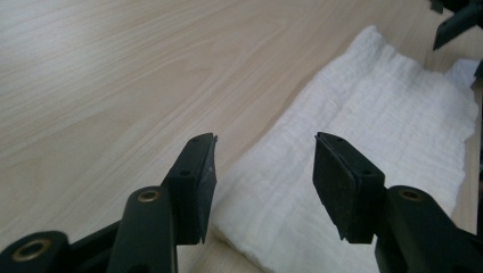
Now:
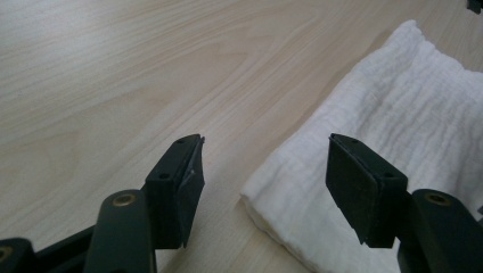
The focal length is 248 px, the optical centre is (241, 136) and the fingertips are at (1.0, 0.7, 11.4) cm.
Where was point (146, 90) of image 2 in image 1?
[110, 112]
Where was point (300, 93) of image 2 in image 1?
[263, 104]
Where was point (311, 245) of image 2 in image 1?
[268, 251]
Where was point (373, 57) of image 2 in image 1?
[333, 64]
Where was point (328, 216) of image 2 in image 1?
[286, 223]
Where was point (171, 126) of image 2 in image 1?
[135, 146]
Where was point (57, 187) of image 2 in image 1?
[19, 214]
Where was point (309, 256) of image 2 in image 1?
[265, 263]
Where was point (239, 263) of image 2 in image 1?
out of view
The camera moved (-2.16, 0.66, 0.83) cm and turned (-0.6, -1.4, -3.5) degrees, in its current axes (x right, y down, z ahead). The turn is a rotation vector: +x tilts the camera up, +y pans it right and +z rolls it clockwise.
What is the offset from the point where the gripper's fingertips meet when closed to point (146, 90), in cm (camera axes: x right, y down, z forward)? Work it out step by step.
In image 1: (110, 112)
Lens distortion: small
Corrected for the turn = (110, 112) rotated by (0.6, 1.4, 3.5) degrees = (119, 102)
Shift in x = 119 - 146 = -27 px
Pixels from centre = 119 - 241 = -122 px
Depth = (focal length * move right - pixels from centre * move ahead) / shift = (248 * (-2.16) - (-122) * 0.83) / (-27) = (-535.68 - (-101.26)) / (-27) = -434.42 / (-27) = 16.1 cm
Right of the camera = (x - centre x) * depth / focal length = (146 - 241) * 16.1 / 248 = -6.2 cm
Down from the camera = (y - centre y) * depth / focal length = (90 - 136) * 16.1 / 248 = -3.0 cm
From the fingertips = (right, down, depth) - fingertips = (-6.2, -3.0, 16.1) - (1.0, 0.7, 11.4) = (-7.2, -3.7, 4.7) cm
Between the fingers? no
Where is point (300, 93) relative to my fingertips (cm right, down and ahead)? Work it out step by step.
In image 1: (263, 104)
Lens distortion: small
Corrected for the turn = (263, 104) rotated by (0.6, 1.4, 3.5) degrees = (271, 103)
Shift in x = 271 - 300 = -29 px
Pixels from centre = 271 - 241 = 30 px
Depth = (focal length * move right - pixels from centre * move ahead) / shift = (248 * (-2.16) - 30 * 0.83) / (-29) = (-535.68 - 24.9) / (-29) = -560.58 / (-29) = 19.3 cm
Right of the camera = (x - centre x) * depth / focal length = (300 - 241) * 19.3 / 248 = 4.6 cm
Down from the camera = (y - centre y) * depth / focal length = (93 - 136) * 19.3 / 248 = -3.3 cm
From the fingertips = (right, down, depth) - fingertips = (4.6, -3.3, 19.3) - (1.0, 0.7, 11.4) = (3.6, -4.0, 7.9) cm
Between the fingers? no
